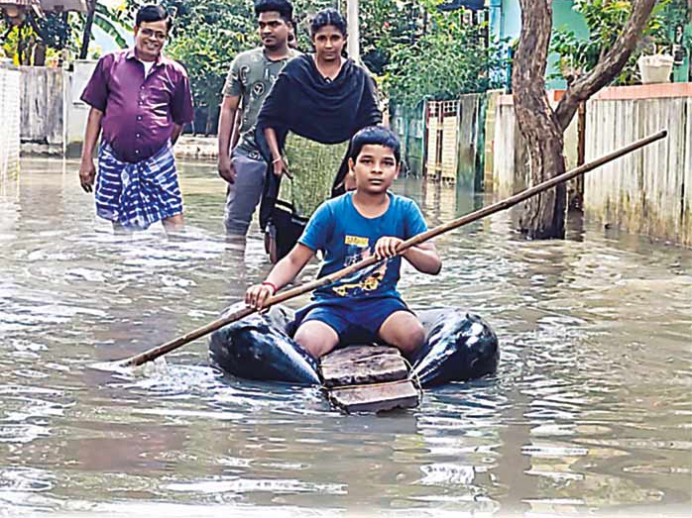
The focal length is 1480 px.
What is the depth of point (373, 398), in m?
5.82
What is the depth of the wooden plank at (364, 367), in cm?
605.5
